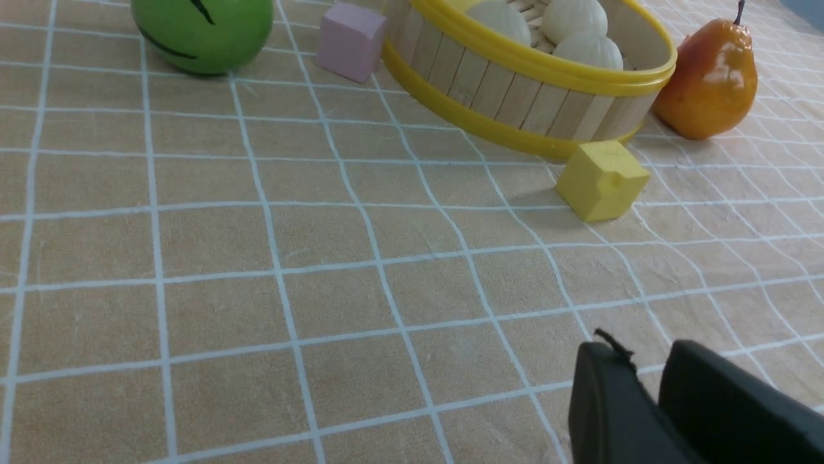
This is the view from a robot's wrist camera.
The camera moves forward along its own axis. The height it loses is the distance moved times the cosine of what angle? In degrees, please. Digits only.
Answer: 47
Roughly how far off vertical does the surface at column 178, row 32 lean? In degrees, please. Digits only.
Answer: 0
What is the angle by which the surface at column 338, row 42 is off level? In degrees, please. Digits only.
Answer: 88
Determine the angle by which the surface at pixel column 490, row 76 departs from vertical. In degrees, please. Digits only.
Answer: 1
